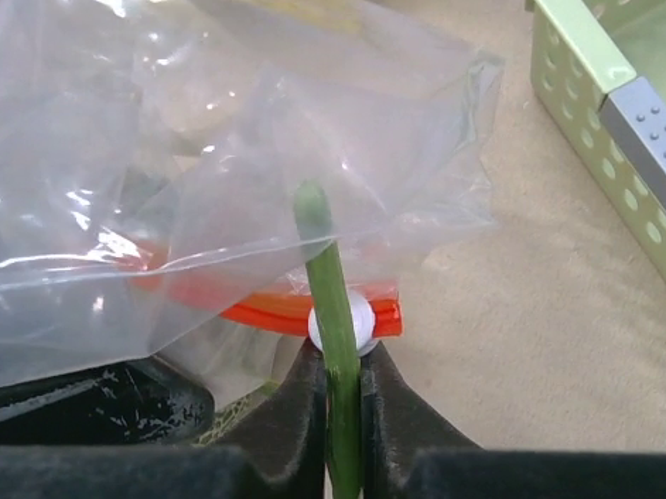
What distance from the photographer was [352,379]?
113 millimetres

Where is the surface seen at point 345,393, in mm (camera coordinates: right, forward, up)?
(3, 109, -29)

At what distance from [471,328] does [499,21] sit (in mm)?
144

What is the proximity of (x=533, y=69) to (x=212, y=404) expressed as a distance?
18.5cm

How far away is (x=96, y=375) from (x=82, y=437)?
1.6cm

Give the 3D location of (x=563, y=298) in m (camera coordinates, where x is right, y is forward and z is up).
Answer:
(0.094, 0.222, -0.020)

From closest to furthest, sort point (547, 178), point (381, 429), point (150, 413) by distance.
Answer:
1. point (381, 429)
2. point (150, 413)
3. point (547, 178)

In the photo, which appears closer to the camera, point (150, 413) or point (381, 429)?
point (381, 429)

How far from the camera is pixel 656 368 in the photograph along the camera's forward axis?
0.21 m

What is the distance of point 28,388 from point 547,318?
0.18m

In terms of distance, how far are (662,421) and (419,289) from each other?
10.7cm

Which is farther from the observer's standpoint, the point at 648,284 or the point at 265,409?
the point at 648,284

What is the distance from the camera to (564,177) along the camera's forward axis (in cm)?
23.5

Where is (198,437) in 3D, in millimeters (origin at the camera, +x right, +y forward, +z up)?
(-37, 150, -52)

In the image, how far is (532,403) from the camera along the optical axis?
0.21 metres

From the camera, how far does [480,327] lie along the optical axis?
227 mm

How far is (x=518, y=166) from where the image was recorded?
9.53 inches

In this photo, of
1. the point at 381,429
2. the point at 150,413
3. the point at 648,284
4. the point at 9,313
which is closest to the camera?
the point at 381,429

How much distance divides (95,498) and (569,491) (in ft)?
0.09

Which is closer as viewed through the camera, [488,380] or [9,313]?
[9,313]

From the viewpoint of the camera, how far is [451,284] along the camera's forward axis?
23.5 centimetres

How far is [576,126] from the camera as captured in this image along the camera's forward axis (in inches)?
8.57

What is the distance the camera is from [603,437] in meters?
0.20
